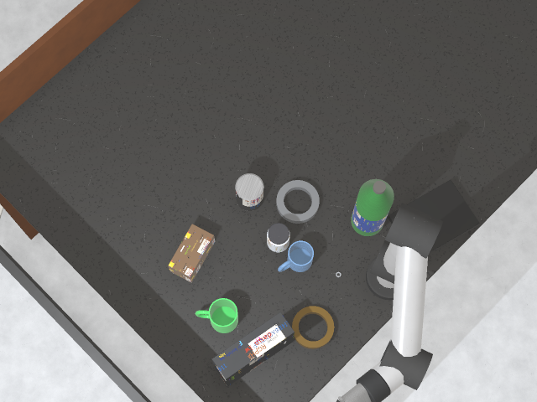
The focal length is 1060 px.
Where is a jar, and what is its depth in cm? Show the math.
Location: (278, 237)
Opposite edges: (267, 237), (289, 237)
Apparent size = 289 − 267 = 22 px
True size ≈ 5.8 cm
Depth = focal length × true size / apparent size = 1060 × 5.8 / 22 = 279.5 cm
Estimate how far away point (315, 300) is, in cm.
278.9
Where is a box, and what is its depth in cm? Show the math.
Location: (191, 253)
Opposite edges: (178, 276), (204, 230)
Apparent size = √((204 − 178)² + (276 − 230)²) = 53 px
True size ≈ 13.7 cm
Depth = focal length × true size / apparent size = 1060 × 13.7 / 53 = 274.0 cm
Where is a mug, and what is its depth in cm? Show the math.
Location: (221, 315)
Opposite edges: (212, 304), (228, 331)
Apparent size = √((228 − 212)² + (331 − 304)²) = 31 px
True size ≈ 8.4 cm
Depth = focal length × true size / apparent size = 1060 × 8.4 / 31 = 287.2 cm
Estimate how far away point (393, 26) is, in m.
3.01
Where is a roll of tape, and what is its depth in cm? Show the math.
Location: (294, 187)
Opposite edges: (282, 186), (312, 216)
Apparent size = √((312 − 282)² + (216 − 186)²) = 42 px
True size ≈ 11.3 cm
Depth = focal length × true size / apparent size = 1060 × 11.3 / 42 = 285.2 cm
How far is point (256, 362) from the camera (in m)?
2.65
